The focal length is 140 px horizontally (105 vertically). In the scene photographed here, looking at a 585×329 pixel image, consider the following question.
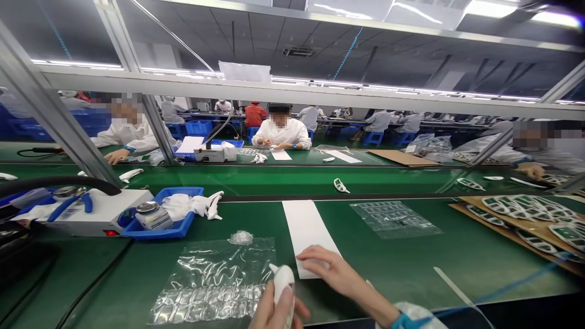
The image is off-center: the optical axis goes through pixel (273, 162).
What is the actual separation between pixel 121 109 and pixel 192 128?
2.279 meters

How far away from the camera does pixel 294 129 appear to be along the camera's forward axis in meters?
1.164

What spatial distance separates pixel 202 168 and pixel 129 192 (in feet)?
1.564

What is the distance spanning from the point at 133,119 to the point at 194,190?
96.6 cm

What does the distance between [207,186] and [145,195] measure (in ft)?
1.851

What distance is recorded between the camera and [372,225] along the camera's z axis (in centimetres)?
47.5

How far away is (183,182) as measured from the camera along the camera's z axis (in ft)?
3.041

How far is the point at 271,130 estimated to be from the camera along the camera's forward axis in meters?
1.229

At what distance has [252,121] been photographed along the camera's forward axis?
325.9 cm

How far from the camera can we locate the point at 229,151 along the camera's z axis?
0.845 m

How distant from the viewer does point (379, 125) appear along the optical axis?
3.857 m

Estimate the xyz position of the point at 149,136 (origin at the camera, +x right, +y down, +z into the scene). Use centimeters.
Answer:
(-85.7, -23.9, 98.8)

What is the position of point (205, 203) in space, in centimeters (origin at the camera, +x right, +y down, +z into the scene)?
(-22.3, 17.8, 46.9)

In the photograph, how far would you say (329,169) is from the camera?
108.7cm

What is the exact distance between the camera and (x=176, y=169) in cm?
83.7

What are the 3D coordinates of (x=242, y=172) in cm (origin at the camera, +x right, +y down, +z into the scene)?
(-20.8, 8.9, 97.3)

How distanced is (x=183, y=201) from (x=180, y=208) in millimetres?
39
